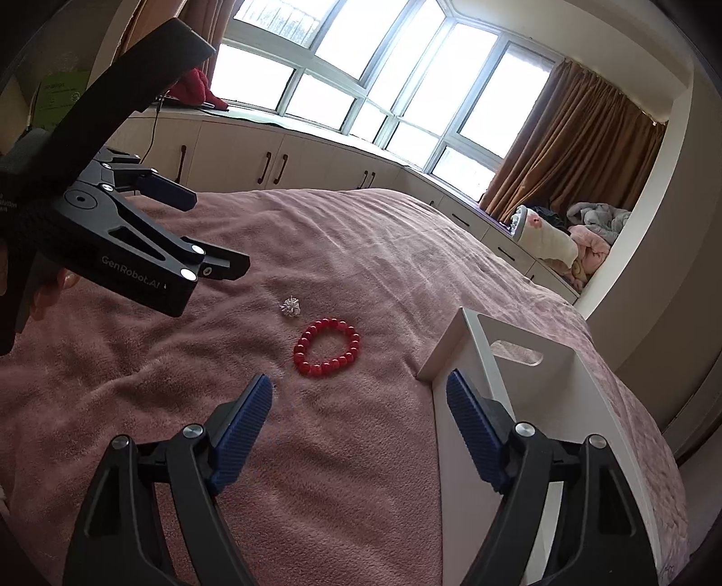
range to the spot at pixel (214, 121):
0.6 m
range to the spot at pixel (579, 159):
1.4 m
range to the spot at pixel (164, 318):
0.2 m
